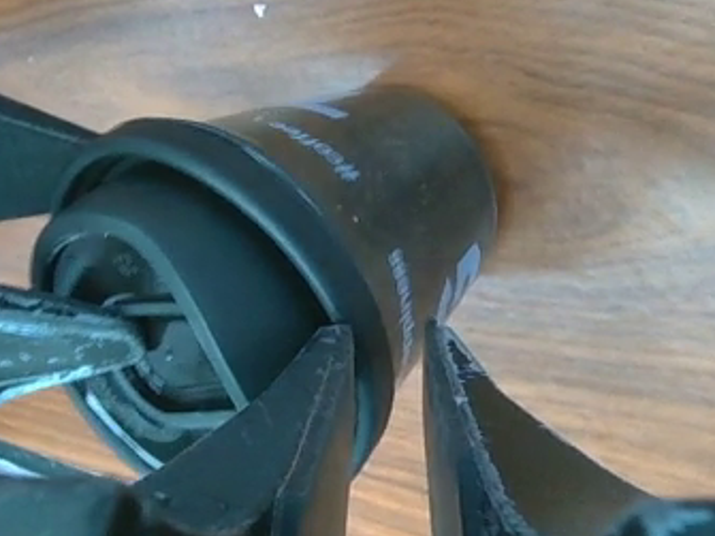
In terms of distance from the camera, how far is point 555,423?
256 mm

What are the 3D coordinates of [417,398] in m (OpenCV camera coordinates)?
(0.020, 0.043, 0.281)

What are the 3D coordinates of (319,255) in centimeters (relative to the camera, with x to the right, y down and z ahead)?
(-0.7, -0.2, 15.1)

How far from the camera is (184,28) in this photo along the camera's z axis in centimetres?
26.9

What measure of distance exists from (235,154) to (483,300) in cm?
11.8

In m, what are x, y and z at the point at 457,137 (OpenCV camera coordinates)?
(0.026, -0.034, 0.218)

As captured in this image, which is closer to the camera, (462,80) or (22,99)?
(462,80)

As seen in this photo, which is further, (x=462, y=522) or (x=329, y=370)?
(x=329, y=370)

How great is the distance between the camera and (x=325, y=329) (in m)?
0.140

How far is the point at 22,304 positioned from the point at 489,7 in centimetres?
13.3

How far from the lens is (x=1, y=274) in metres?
0.385

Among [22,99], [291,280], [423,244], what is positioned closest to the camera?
[291,280]

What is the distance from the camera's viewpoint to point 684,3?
0.188m

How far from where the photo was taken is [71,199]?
0.177m

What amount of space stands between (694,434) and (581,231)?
6.6 centimetres

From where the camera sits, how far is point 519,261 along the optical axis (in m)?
0.239

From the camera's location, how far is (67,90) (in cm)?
31.0

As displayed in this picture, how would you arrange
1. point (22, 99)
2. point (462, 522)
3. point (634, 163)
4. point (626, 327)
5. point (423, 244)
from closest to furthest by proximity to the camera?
point (462, 522)
point (423, 244)
point (634, 163)
point (626, 327)
point (22, 99)

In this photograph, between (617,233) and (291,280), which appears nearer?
(291,280)

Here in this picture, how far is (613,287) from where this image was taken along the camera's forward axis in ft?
0.744

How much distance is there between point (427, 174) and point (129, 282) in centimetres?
7.2
